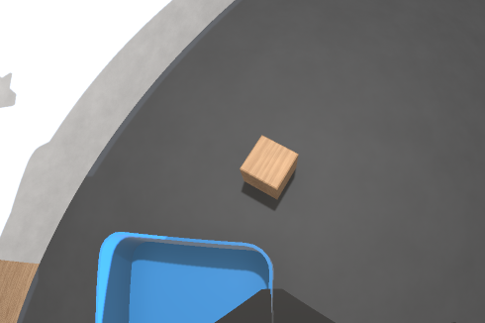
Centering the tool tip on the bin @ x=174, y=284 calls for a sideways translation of 119 millimetres left.
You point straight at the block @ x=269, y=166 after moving 0 millimetres left and 51 millimetres up.
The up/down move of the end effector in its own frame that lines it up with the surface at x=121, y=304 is 113 millimetres down.
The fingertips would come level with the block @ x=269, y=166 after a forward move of 210 millimetres.
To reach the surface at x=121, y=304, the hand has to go left.
